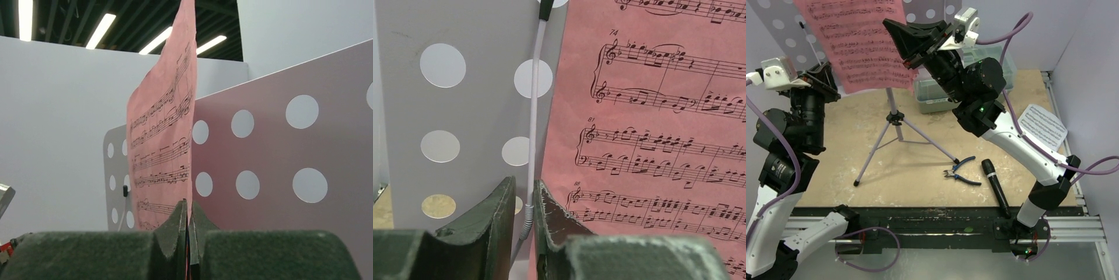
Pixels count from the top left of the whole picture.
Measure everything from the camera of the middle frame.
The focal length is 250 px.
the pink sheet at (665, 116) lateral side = right
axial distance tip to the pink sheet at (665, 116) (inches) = 1.0
